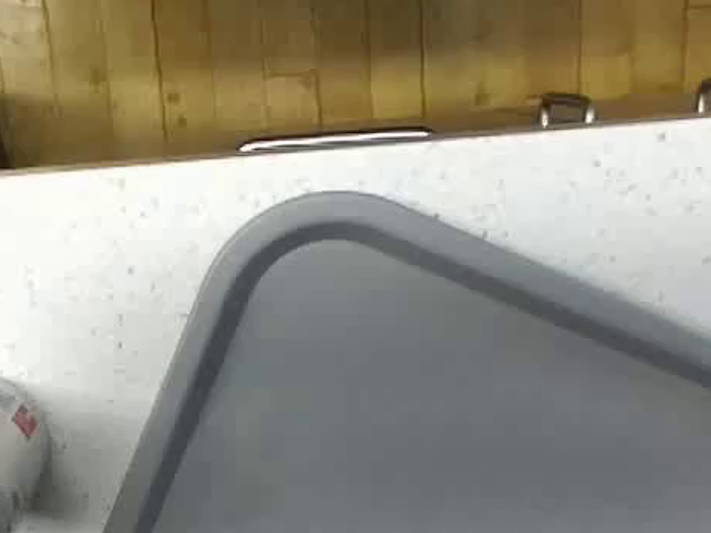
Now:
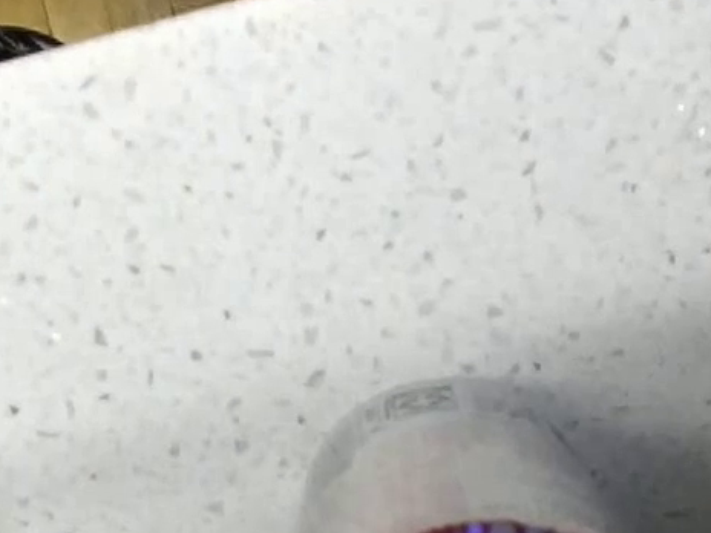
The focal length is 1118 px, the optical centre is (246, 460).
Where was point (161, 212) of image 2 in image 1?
out of view
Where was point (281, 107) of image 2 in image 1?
out of view
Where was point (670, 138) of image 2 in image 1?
[93, 280]
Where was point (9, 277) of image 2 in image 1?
out of view
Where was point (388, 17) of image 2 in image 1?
out of view
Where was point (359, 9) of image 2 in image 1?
out of view
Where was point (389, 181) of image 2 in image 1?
out of view
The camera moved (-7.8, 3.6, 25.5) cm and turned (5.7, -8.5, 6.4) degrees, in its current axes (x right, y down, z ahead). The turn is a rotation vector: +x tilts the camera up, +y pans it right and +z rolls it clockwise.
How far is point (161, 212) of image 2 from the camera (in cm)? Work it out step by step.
Same point in image 1: out of view, so can't triangulate
Estimated depth ≈ 22.0 cm
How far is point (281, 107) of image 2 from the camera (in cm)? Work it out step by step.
Same point in image 1: out of view, so can't triangulate
Estimated depth ≈ 21.3 cm
